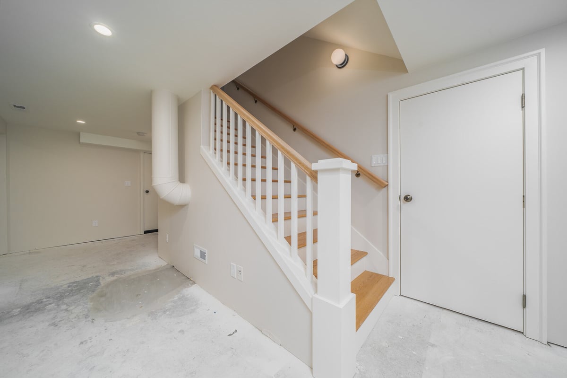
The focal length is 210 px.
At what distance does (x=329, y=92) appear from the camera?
2.22 meters

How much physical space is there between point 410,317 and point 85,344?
2172mm

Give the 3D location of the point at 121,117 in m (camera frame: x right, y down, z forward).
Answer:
(-2.30, -1.01, 2.93)

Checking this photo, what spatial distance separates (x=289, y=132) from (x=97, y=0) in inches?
72.9

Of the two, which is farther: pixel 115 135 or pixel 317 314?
pixel 115 135

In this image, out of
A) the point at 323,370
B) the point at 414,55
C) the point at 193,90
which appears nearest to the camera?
the point at 323,370

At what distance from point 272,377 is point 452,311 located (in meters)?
1.43

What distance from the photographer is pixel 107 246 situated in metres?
3.45

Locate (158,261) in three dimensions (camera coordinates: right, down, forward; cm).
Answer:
(-164, 96, 272)

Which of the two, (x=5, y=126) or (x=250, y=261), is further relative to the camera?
(x=5, y=126)

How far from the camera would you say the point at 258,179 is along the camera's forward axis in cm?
147

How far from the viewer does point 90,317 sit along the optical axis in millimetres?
1559

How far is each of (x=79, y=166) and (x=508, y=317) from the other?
18.9 feet

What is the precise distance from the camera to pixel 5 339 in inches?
52.1

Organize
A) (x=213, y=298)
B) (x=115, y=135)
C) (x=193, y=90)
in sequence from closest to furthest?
(x=213, y=298) → (x=193, y=90) → (x=115, y=135)

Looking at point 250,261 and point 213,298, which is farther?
point 213,298

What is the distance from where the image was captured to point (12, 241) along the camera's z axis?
3096mm

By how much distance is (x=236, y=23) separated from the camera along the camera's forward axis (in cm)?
130

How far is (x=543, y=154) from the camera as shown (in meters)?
1.25

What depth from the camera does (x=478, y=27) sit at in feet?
4.14

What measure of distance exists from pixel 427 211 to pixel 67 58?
3066 millimetres

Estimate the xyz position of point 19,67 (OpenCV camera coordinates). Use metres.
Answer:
(-2.17, -1.00, 1.70)

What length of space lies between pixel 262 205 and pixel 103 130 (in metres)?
3.48
